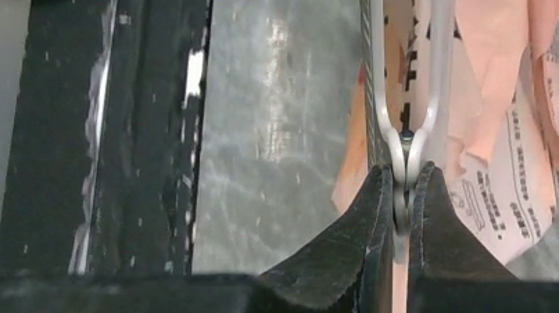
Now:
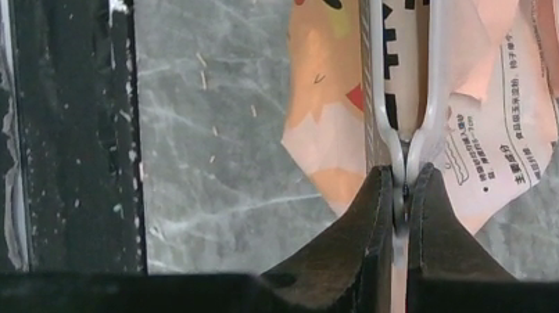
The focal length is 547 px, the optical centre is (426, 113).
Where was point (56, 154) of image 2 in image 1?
[122, 215]
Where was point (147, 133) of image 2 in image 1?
[204, 198]
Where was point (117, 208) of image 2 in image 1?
[168, 266]
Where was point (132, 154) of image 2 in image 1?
[188, 216]
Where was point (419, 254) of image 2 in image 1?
on the gripper
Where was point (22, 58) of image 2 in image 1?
[108, 131]
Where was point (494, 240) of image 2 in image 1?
hidden
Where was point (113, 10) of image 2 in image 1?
[188, 93]
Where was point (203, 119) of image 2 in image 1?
[253, 186]
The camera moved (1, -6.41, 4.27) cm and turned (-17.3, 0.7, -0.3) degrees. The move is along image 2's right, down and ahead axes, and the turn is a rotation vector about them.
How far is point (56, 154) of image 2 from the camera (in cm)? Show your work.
Match in image 1: (122, 215)
Lens distortion: small
Corrected for the turn = (122, 215) rotated by (17.3, -0.7, 0.3) degrees = (116, 47)
Parallax in y = 47 - 154 = -107 px
Pixels from centre = 47 - 113 = -66 px
Depth = (focal length · move down - pixels from centre · move ahead) / parallax = (547 · (-6.41) - (-66) · 4.27) / (-107) = (-3506.27 - (-281.82)) / (-107) = -3224.45 / (-107) = 30.1 cm
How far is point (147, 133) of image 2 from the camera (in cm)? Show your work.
Match in image 1: (204, 198)
Lens distortion: small
Corrected for the turn = (204, 198) rotated by (17.3, -0.7, 0.3) degrees = (196, 30)
Parallax in y = 30 - 133 = -103 px
Pixels from centre = 30 - 113 = -83 px
Depth = (focal length · move down - pixels from centre · move ahead) / parallax = (547 · (-6.41) - (-83) · 4.27) / (-103) = (-3506.27 - (-354.41)) / (-103) = -3151.86 / (-103) = 30.6 cm
